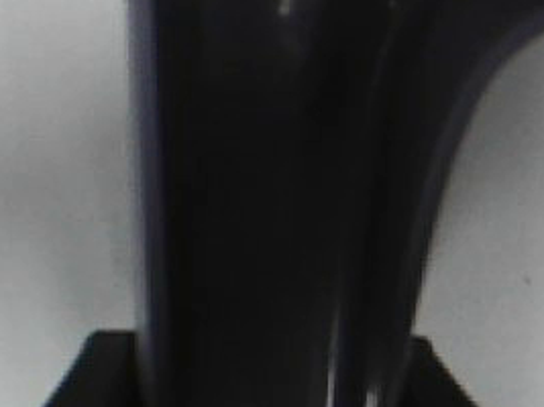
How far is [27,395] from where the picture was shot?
146 millimetres

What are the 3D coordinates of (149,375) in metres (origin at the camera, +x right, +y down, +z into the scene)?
(-0.013, 0.019, 0.111)

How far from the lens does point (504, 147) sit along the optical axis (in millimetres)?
130

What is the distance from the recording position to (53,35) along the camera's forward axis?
122 millimetres

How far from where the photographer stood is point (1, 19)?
0.122m

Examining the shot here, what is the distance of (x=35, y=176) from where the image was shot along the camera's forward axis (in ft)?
0.430

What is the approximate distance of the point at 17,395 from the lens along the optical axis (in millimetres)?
146

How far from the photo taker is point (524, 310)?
0.140 metres

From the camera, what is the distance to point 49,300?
0.139 metres

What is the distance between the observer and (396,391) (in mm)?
103

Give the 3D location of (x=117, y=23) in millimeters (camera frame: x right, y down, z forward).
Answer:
(-19, -22, 122)
